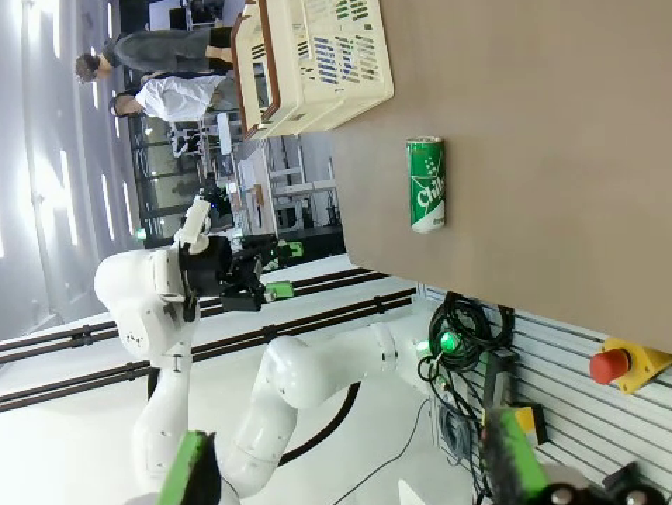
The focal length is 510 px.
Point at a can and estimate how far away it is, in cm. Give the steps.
Position in the image: (425, 183)
Opposite edges: (425, 138), (425, 232)
Apparent size = 232 - 138 = 94 px
Real size ≈ 13.8 cm
Distance = focal length * real size / apparent size = 510 * 13.8 / 94 = 74.9 cm
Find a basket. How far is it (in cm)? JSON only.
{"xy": [324, 27], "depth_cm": 73.8}
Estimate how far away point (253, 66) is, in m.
1.031
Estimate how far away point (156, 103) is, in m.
3.616
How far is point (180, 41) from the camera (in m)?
2.935
